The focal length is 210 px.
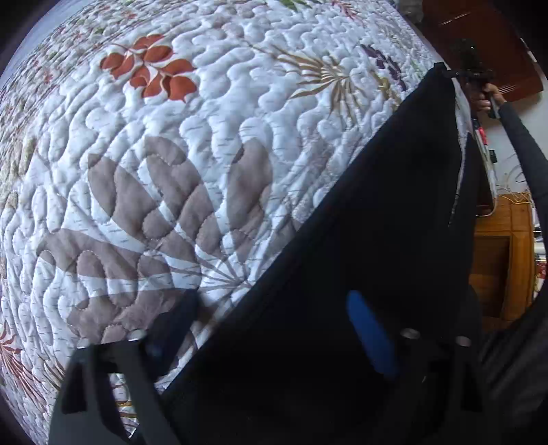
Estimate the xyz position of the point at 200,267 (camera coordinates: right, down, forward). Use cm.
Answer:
(-4.1, 1.9, 11.2)

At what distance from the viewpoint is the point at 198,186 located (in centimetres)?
11.2

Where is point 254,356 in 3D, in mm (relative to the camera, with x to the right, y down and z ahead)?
(-12, 78, 116)

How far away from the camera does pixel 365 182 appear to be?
0.155 m

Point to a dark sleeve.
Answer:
[523, 147]

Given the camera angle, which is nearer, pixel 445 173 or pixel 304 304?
pixel 304 304

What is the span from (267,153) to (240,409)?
17.9 centimetres

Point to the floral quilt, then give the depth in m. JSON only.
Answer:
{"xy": [171, 154], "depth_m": 0.106}

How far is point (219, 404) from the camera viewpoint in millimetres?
106

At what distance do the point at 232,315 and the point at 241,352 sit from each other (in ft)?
0.080

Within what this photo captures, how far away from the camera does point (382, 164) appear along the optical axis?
163 millimetres

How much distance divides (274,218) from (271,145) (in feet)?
0.157

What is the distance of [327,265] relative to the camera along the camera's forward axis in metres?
0.141

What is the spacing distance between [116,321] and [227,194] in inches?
4.11

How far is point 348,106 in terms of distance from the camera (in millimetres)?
153

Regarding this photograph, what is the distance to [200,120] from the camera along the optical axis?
0.367 feet

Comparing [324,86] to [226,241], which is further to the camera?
[324,86]

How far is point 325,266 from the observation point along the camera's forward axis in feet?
0.462

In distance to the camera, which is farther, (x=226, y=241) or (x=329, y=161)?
(x=329, y=161)
